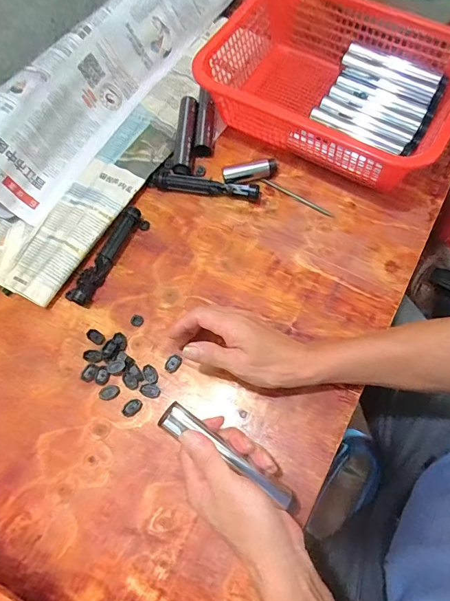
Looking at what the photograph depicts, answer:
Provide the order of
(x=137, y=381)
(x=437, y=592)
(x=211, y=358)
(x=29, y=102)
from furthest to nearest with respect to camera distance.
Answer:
1. (x=29, y=102)
2. (x=137, y=381)
3. (x=211, y=358)
4. (x=437, y=592)

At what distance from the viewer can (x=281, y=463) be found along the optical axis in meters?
0.40

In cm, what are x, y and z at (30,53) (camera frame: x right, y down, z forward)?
(-27.1, -34.5, 57.0)

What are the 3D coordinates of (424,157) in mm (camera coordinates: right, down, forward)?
(229, -162, 432)

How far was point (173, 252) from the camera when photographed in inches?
20.09

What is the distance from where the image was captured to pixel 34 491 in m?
0.41

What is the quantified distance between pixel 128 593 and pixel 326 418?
0.855ft

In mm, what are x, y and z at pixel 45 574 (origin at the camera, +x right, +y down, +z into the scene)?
(-176, 270, 382)

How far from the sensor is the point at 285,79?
60.9cm

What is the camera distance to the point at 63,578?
1.246 feet

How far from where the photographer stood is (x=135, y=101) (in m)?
0.61

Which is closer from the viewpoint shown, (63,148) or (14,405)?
(14,405)

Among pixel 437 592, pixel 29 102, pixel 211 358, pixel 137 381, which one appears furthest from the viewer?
pixel 29 102

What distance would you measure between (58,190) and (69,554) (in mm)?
446

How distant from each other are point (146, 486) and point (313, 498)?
0.575 ft

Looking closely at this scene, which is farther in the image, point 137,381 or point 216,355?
point 137,381

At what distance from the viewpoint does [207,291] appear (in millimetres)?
485

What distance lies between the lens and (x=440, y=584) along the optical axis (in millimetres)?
274

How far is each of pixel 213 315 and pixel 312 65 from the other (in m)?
0.47

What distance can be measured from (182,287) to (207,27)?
1.501 feet

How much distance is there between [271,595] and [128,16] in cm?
70.6

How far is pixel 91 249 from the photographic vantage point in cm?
50.9
